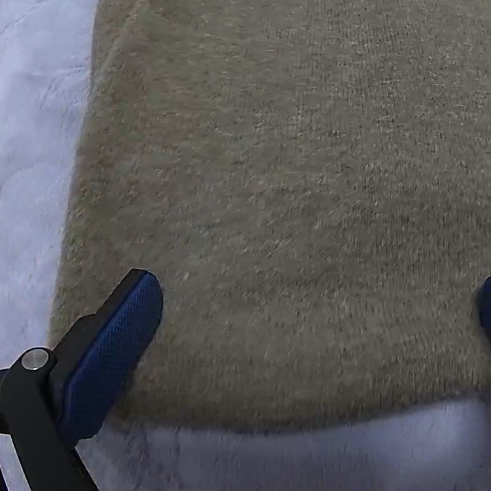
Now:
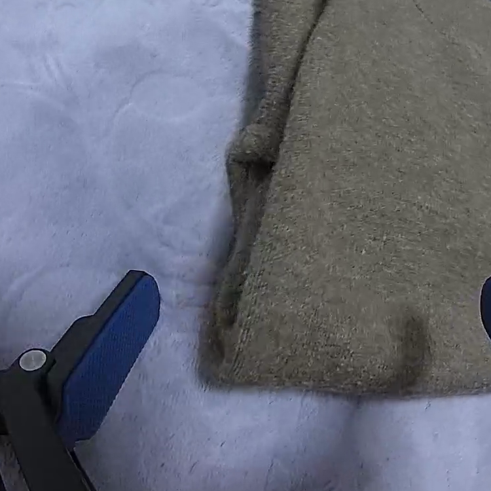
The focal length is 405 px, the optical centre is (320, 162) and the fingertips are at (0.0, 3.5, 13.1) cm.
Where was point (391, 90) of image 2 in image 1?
[224, 74]
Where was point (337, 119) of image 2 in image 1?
[134, 147]
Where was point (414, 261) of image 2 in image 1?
[269, 261]
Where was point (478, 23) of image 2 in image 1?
out of view
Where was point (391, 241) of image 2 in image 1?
[223, 250]
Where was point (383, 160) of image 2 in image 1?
[212, 161]
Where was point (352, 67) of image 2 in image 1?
[157, 82]
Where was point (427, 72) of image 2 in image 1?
[291, 25]
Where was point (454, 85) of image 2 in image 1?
[332, 20]
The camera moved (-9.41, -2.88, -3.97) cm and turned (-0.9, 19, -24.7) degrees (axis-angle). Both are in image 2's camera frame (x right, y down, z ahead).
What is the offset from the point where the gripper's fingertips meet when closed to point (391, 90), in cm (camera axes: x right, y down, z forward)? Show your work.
Same point in image 1: (224, 74)
Lens distortion: small
Without the rotation = (224, 74) rotated by (0.9, -19, 24.7) degrees = (125, -12)
Disparity in x = 125 - 391 = -266 px
Pixels from centre = 125 - 320 = -195 px
Depth = (focal length × move right - pixels from centre × move ahead) / disparity = (405 × (-9.41) - (-195) × (-3.97)) / (-266) = (-3811.05 - 774.15) / (-266) = -4585.2 / (-266) = 17.2 cm
Right of the camera = (x - centre x) × depth / focal length = (391 - 320) × 17.2 / 405 = 3.0 cm
Down from the camera = (y - centre y) × depth / focal length = (90 - 162) × 17.2 / 405 = -3.1 cm
From the fingertips = (right, down, depth) - fingertips = (3.0, -3.1, 17.2) - (0.0, 3.5, 13.1) = (3.0, -6.6, 4.1) cm
Between the fingers? no
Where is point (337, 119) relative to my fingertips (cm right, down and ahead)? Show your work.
Same point in image 1: (134, 147)
Lens distortion: large, but it mostly cancels out here
Without the rotation = (134, 147) rotated by (0.9, -19, 24.7) degrees = (-28, 8)
Disparity in x = -28 - 337 = -365 px
Pixels from centre = -28 - 320 = -348 px
Depth = (focal length × move right - pixels from centre × move ahead) / disparity = (405 × (-9.41) - (-348) × (-3.97)) / (-365) = (-3811.05 - 1381.56) / (-365) = -5192.61 / (-365) = 14.2 cm
Right of the camera = (x - centre x) × depth / focal length = (337 - 320) × 14.2 / 405 = 0.6 cm
Down from the camera = (y - centre y) × depth / focal length = (119 - 162) × 14.2 / 405 = -1.5 cm
From the fingertips = (right, down, depth) - fingertips = (0.6, -1.5, 14.2) - (0.0, 3.5, 13.1) = (0.6, -5.0, 1.1) cm
Between the fingers? no
